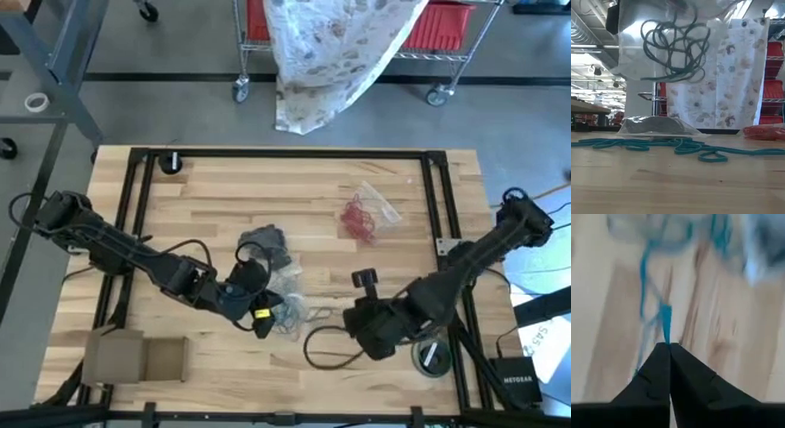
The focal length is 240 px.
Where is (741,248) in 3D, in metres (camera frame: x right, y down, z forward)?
(0.079, -0.092, 0.311)

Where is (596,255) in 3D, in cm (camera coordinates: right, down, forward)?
(-8.7, -7.0, 24.3)

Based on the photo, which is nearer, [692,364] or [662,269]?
[692,364]

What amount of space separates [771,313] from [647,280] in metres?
0.17

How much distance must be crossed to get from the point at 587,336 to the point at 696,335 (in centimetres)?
12.4

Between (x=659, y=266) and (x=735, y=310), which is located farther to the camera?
(x=735, y=310)

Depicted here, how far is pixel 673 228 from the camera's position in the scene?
0.28 m

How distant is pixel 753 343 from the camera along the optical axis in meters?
0.31

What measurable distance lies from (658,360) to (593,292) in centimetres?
18.1

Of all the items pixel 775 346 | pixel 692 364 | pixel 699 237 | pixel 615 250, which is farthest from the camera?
pixel 775 346

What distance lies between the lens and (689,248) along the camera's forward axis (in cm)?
28.5

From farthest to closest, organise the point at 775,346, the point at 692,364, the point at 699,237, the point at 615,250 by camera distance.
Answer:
1. the point at 775,346
2. the point at 699,237
3. the point at 615,250
4. the point at 692,364

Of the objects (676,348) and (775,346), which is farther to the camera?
(775,346)

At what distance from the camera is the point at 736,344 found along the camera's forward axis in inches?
12.00

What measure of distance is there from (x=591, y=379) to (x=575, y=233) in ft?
0.50

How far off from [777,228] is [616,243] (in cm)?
20.4

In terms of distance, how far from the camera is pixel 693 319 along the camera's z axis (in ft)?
0.93

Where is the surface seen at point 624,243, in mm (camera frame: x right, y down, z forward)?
(-59, -85, 255)

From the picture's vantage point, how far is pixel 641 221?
263mm

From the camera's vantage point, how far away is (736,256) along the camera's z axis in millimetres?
308

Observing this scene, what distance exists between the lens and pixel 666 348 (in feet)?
0.33

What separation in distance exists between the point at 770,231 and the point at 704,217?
0.292 feet

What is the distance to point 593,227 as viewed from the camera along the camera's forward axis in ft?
0.80
